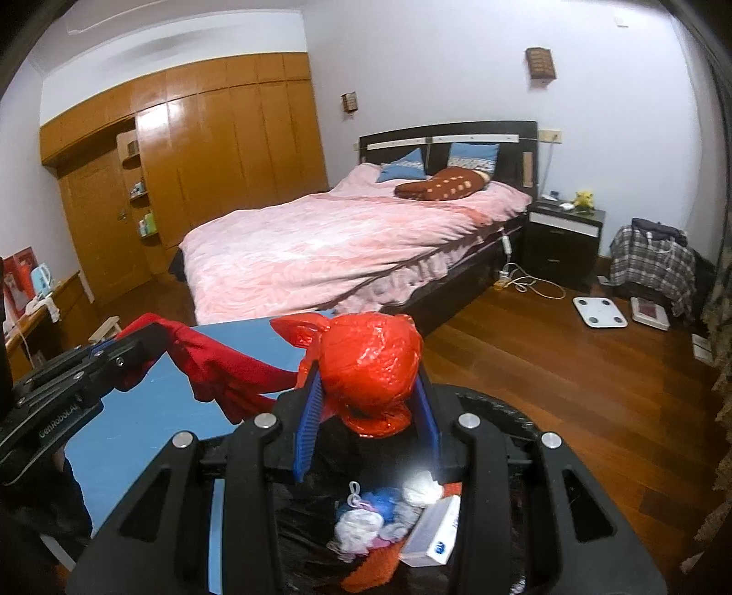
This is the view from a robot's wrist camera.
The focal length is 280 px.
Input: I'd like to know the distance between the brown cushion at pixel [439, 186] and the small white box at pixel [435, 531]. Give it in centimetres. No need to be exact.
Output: Approx. 161 cm
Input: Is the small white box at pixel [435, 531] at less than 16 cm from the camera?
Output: No
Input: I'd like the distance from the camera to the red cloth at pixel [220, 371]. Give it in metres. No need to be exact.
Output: Approx. 0.15 m
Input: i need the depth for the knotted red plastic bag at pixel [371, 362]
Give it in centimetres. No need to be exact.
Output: Approx. 10 cm
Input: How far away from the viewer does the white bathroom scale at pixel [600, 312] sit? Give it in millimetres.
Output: Approx. 1140 mm
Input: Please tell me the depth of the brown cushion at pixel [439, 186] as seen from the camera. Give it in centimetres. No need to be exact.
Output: Approx. 151 cm
